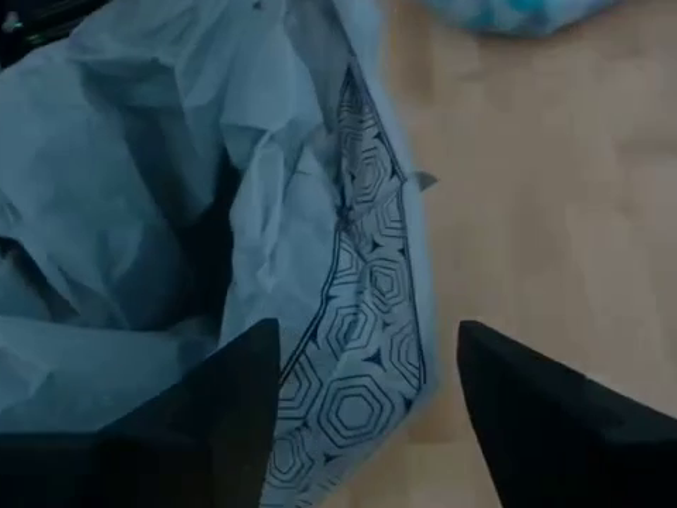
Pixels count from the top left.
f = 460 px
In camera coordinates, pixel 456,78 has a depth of 450 millimetres.
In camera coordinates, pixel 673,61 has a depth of 394 millimetres.
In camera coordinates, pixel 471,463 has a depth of 346 millimetres.
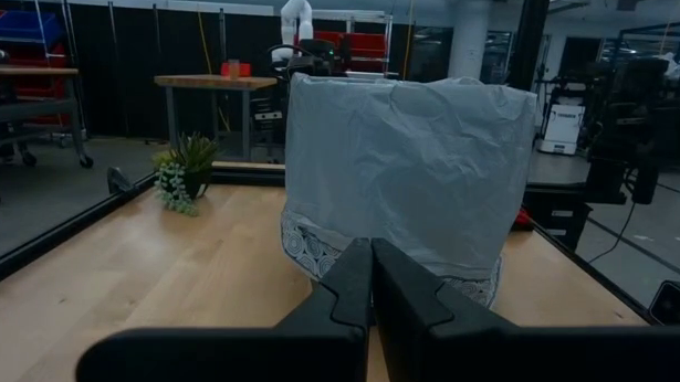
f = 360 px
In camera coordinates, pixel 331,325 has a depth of 58 millimetres.
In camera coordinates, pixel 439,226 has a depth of 293 millimetres.
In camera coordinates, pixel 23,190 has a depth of 2878 millimetres.
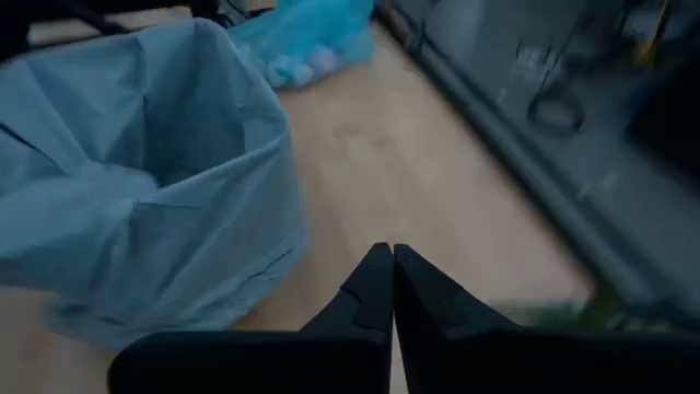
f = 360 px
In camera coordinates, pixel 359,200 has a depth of 553 millimetres.
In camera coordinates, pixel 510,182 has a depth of 606 millimetres.
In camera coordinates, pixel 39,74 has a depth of 297 millimetres.
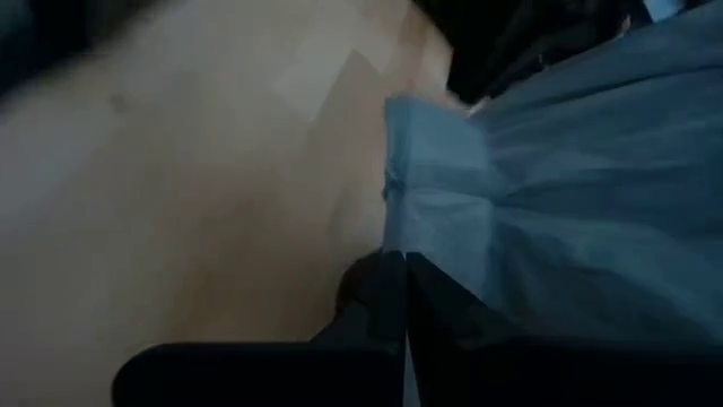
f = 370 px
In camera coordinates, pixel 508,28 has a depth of 214 millimetres.
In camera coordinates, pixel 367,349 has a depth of 36 millimetres.
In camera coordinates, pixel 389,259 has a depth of 98 millimetres.
